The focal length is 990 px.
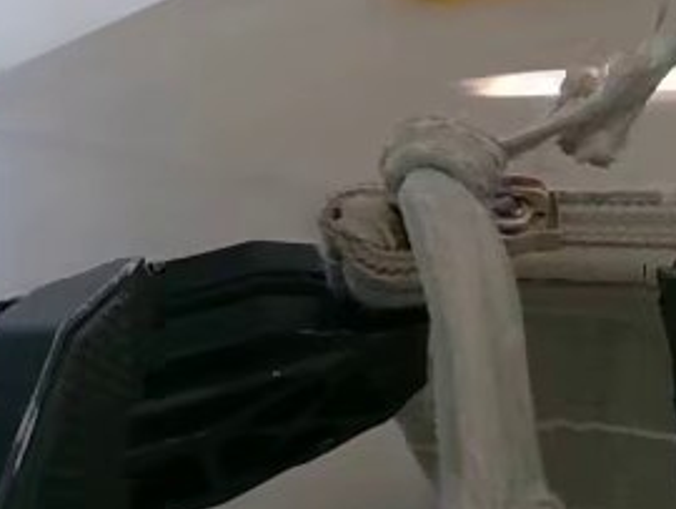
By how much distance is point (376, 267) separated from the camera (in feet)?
0.407

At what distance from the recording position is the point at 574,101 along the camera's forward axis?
0.127 m

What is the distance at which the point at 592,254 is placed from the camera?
0.134 m

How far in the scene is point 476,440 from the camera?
10.2 centimetres

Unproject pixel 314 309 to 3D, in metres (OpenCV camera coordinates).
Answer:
(-0.003, 0.007, 0.132)

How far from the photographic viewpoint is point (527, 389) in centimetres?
10.6

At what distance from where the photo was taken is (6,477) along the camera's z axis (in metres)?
0.065

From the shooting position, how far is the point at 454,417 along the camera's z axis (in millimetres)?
104

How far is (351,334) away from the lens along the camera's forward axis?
129 millimetres

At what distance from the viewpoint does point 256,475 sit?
140mm

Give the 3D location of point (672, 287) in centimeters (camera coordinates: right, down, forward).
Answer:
(3.3, 0.3, 9.8)
